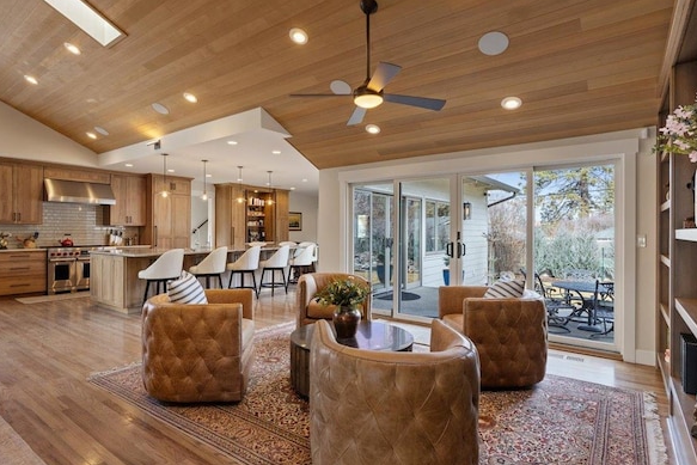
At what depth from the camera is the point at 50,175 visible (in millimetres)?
7577

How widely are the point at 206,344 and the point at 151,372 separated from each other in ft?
1.49

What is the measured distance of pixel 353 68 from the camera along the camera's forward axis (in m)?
3.83

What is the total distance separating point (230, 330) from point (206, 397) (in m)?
0.50

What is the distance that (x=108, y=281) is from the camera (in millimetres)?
6081

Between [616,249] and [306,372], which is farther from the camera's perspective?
[616,249]

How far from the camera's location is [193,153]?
21.5 ft

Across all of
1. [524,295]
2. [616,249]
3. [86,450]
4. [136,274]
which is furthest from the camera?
[136,274]

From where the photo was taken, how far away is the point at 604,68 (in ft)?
10.7

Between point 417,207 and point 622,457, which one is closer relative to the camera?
point 622,457

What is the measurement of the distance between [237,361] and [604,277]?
3870 mm

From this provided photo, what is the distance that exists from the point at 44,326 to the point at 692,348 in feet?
21.1

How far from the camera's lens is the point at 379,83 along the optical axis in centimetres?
282

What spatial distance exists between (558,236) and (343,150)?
2.88 m

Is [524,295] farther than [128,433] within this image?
Yes

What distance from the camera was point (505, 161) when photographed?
451cm

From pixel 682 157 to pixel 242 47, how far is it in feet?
12.5

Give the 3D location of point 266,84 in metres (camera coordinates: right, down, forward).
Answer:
(-0.94, -1.69, 4.40)

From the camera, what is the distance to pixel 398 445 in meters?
1.50

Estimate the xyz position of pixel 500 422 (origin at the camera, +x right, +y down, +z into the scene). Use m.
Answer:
(0.99, 1.24, 2.55)

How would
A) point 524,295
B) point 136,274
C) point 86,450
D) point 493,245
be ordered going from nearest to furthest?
point 86,450 → point 524,295 → point 493,245 → point 136,274

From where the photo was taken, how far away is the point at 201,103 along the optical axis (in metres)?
5.11

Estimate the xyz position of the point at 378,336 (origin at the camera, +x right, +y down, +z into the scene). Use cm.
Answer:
(23, 81, 300)
